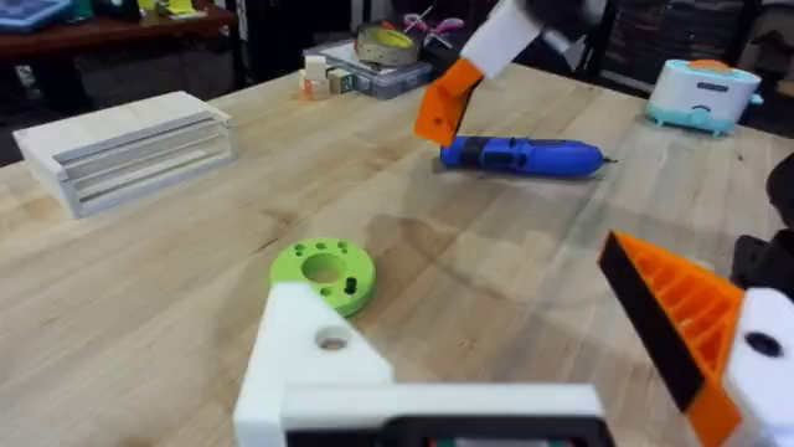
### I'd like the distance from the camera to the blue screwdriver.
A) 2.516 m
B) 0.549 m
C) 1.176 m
B)

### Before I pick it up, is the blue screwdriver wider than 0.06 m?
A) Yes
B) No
B)

